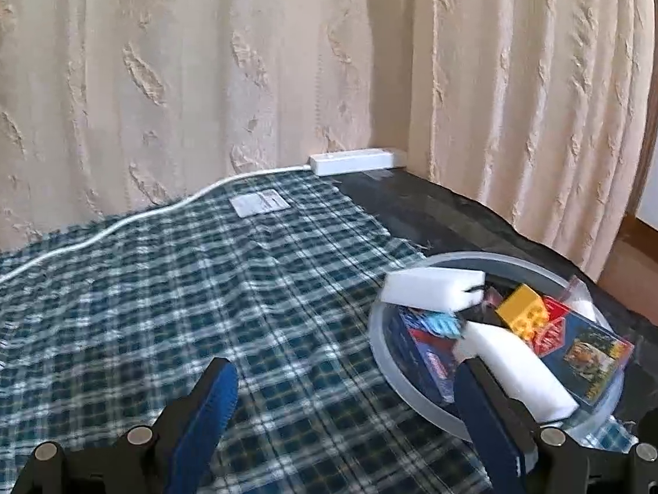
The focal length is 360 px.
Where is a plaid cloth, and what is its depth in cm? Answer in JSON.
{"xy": [331, 490], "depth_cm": 19.6}
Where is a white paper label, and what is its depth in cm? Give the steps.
Pixel: (267, 201)
Edges: (234, 208), (282, 198)
Apparent size = sqrt((282 - 234)^2 + (208 - 198)^2) = 49 px
True size ≈ 7.7 cm
Depth = focal length * true size / apparent size = 360 * 7.7 / 49 = 56.6 cm
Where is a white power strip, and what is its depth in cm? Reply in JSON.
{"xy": [325, 164], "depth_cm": 62.8}
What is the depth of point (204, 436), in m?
0.084
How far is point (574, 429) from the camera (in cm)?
18.2
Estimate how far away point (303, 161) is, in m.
0.641
